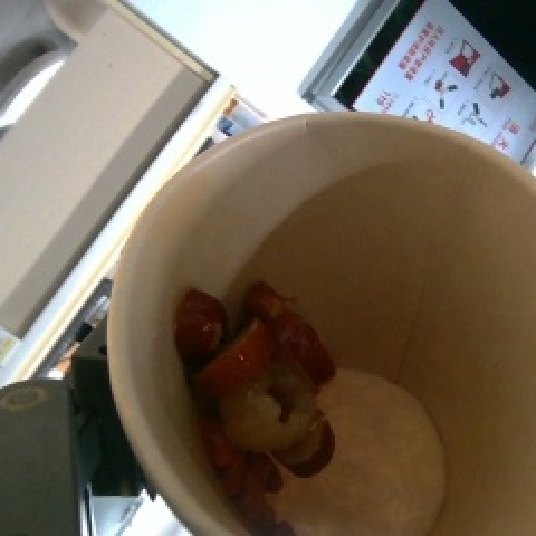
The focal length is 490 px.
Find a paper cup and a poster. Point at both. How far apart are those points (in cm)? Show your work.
Paper cup: at (362, 208), depth ≈ 11.4 cm
Poster: at (445, 83), depth ≈ 157.0 cm
Offset across the image ≈ 74.5 cm
Depth offset = 157.0 - 11.4 = 145.6 cm
Total distance = √(offset across the image² + depth offset²) = √(74.5² + 145.6²) = 163.6 cm
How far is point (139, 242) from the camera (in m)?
0.076
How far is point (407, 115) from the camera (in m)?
1.545
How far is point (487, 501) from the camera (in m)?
0.093
